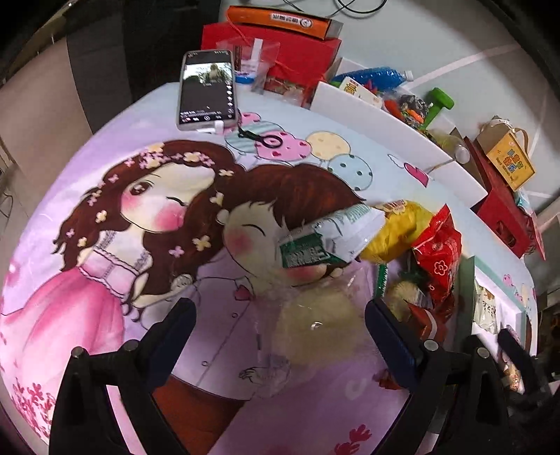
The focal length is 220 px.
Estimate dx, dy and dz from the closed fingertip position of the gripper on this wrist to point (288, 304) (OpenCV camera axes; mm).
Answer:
(7, 13, 28)

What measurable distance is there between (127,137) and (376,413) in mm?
395

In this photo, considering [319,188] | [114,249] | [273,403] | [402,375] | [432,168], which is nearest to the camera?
[402,375]

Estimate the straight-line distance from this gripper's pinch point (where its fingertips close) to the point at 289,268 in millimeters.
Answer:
43

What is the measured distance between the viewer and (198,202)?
0.17 metres

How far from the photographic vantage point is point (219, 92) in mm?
225

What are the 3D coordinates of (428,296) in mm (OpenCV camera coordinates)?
(149, 55, 171)

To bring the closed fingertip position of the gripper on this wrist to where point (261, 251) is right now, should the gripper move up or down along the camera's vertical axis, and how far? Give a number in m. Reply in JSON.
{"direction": "up", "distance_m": 0.027}

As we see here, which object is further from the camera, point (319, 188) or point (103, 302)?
point (319, 188)

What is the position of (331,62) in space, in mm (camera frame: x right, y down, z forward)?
(112, -382, 331)

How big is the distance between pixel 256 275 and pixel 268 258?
1.7cm

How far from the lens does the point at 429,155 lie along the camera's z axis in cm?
29.5

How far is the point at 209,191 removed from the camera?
0.581 feet

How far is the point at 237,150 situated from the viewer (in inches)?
8.48

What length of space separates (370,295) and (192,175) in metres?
0.20

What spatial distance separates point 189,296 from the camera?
14.7cm

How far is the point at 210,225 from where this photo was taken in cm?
16.9

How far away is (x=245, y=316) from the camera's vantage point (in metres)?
0.15

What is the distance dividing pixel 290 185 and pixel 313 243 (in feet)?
0.32

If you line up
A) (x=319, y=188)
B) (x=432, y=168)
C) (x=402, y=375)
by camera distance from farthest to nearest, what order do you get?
(x=432, y=168), (x=319, y=188), (x=402, y=375)

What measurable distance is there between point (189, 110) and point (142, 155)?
3.28 inches

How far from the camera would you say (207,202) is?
0.567 feet

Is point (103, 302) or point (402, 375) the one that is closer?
point (402, 375)

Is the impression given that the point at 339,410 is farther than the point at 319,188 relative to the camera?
No

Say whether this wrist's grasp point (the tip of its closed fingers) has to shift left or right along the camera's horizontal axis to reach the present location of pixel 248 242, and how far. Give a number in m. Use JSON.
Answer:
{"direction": "left", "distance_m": 0.024}

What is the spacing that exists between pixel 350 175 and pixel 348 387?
22.0cm

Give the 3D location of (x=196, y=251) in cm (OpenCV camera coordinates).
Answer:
(-6.5, 0.9, 16.1)
